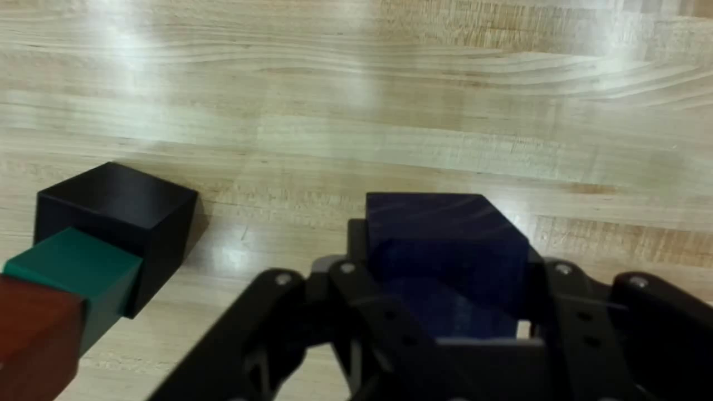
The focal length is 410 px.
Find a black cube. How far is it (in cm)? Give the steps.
Position in the image: (130, 208)
Edge pixels: (68, 179), (178, 267)
Span in pixels = √((178 − 68)² + (267 − 179)²) = 141 px
Actual span ≈ 9.2 cm
Distance from the camera = focal length × actual span / span in pixels = 410 × 9.2 / 141 = 26.8 cm
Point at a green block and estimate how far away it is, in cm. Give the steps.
Position in the image: (73, 263)
Edge pixels: (46, 239), (121, 316)
Span in pixels = √((121 − 46)² + (316 − 239)²) = 107 px
Actual span ≈ 5.8 cm
Distance from the camera = focal length × actual span / span in pixels = 410 × 5.8 / 107 = 22.2 cm
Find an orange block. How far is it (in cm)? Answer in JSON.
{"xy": [40, 309], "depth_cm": 18.0}
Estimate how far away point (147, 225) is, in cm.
23.5
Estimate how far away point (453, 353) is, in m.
0.09
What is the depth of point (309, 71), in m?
0.26
